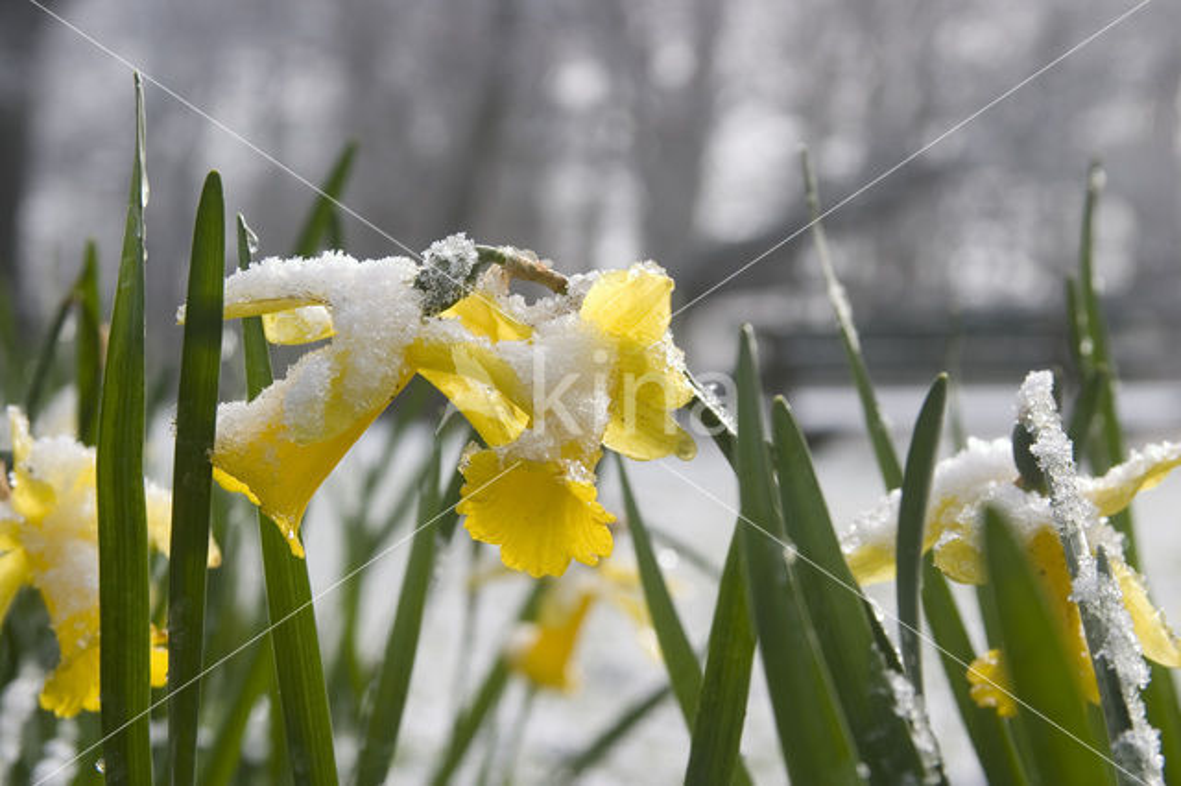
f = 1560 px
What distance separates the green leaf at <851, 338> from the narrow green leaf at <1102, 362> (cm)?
About 9.6 cm.

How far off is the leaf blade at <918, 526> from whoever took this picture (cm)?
Roughly 23.0 cm from the viewpoint.

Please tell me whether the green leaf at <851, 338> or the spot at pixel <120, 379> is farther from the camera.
The green leaf at <851, 338> is the more distant one.

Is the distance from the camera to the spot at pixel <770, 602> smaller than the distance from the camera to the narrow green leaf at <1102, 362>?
yes

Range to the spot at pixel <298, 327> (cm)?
25.8 cm.

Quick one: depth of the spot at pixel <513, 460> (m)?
Looks like 0.235 m.

